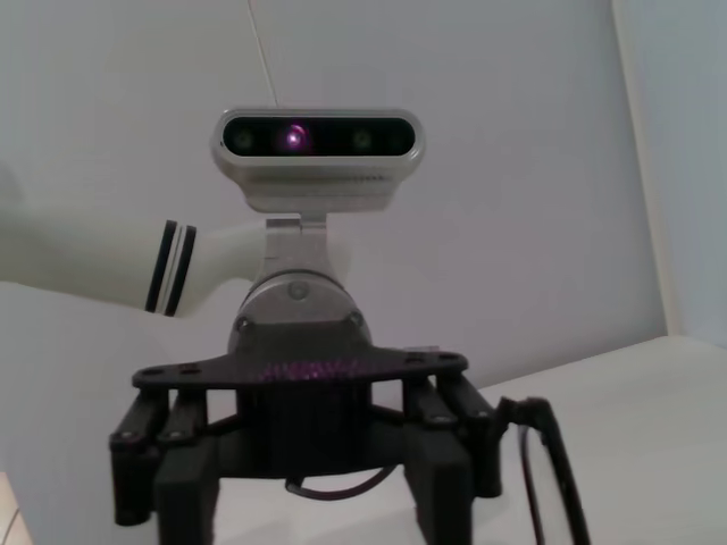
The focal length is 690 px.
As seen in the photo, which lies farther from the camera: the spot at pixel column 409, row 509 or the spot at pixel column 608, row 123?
Seen from the camera, of the spot at pixel column 409, row 509 and the spot at pixel column 608, row 123 the further one is the spot at pixel column 608, row 123.
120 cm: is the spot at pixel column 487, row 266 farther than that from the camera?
No
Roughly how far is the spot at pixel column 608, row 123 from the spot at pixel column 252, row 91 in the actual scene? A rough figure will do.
distance from the spot at pixel column 608, row 123 to the spot at pixel column 252, row 91 is roughly 37 cm
